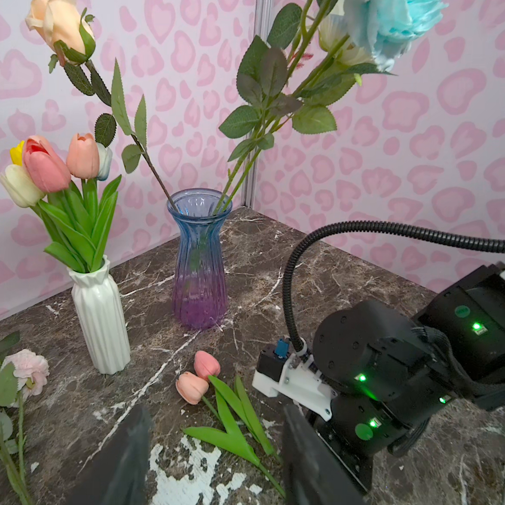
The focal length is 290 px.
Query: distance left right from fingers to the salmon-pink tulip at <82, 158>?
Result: Probably 139 mm to the left.
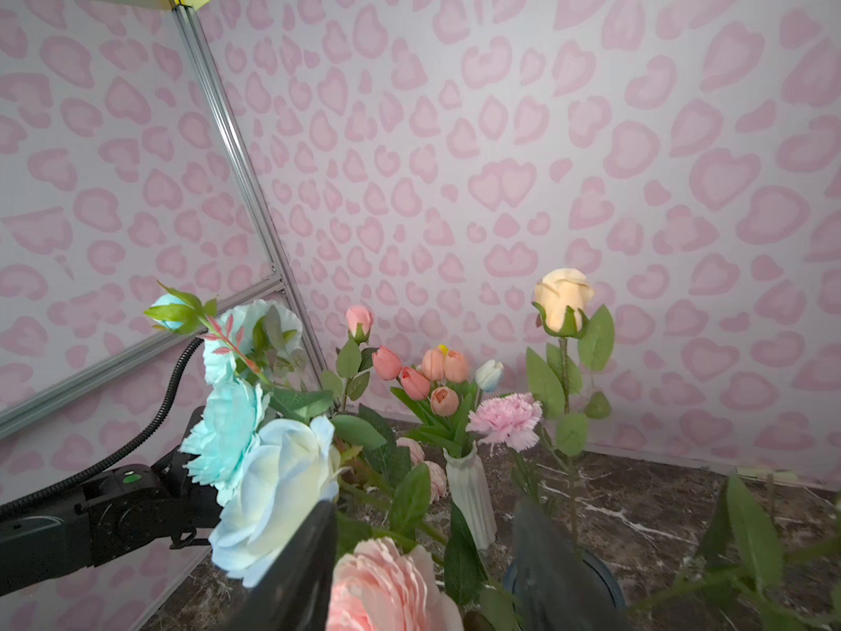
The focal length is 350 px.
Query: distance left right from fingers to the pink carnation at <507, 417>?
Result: Probably 76 mm to the right.
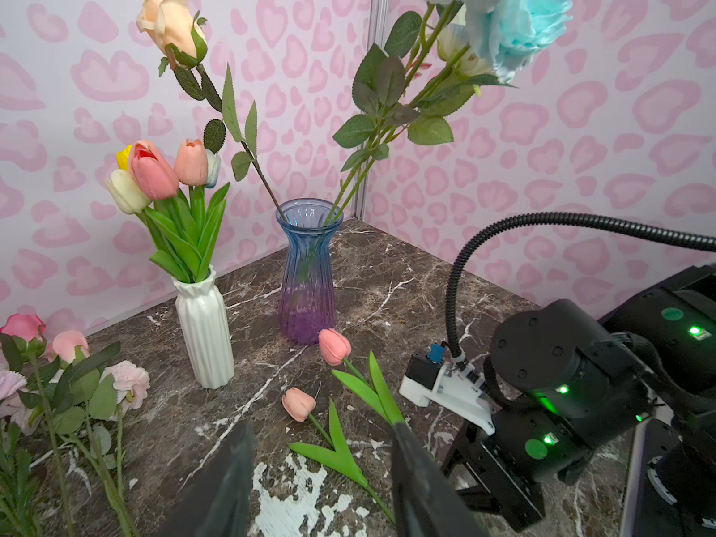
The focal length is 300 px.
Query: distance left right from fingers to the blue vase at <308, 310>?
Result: Probably 21 mm to the left.
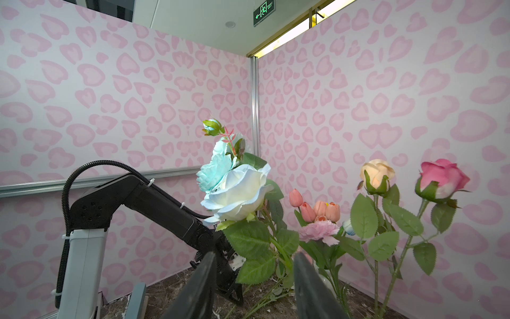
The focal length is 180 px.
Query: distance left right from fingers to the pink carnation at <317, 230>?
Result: Probably 106 mm to the right.
